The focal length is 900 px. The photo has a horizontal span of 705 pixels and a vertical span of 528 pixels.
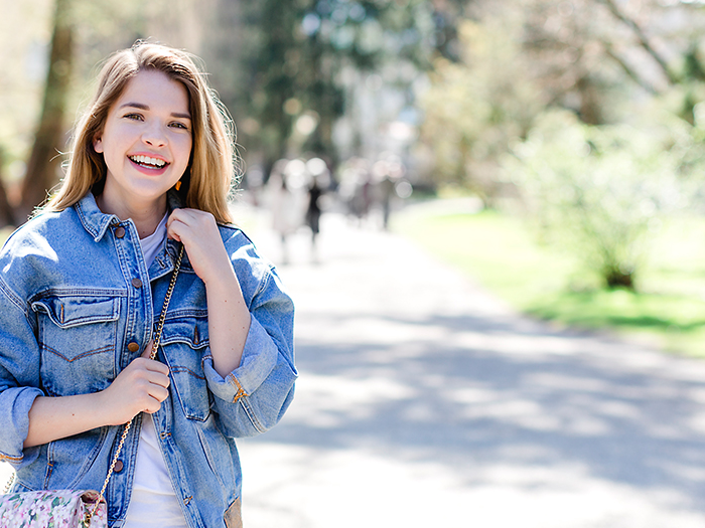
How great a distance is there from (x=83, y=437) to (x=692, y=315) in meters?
10.3

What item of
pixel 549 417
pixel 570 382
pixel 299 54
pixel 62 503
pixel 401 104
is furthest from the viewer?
pixel 401 104

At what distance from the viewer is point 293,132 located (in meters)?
45.5

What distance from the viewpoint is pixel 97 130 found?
2.04 meters

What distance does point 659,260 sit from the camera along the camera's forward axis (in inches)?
537

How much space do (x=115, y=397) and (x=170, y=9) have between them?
26.8 metres

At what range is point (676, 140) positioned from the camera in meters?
14.3

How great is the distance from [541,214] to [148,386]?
13.6 meters

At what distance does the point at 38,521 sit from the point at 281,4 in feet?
146

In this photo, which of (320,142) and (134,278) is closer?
(134,278)

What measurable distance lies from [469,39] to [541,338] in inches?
1036

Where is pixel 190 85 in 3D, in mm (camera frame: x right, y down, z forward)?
(-360, -397, 2017)

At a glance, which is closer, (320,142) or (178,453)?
(178,453)

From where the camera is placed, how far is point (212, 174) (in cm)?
210

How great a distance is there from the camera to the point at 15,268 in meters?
1.81

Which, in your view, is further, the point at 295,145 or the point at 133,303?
the point at 295,145

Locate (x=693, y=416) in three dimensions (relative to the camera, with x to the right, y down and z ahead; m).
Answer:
(2.43, 1.09, 6.36)

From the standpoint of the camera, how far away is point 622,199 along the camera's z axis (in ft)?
41.6

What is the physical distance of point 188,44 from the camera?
3529 cm

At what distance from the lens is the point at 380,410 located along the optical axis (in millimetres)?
6519

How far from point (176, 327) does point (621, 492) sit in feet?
11.4

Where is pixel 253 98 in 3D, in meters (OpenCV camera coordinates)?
(-4.96, -8.32, 45.25)

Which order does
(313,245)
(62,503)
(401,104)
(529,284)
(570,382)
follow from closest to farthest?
1. (62,503)
2. (570,382)
3. (529,284)
4. (313,245)
5. (401,104)
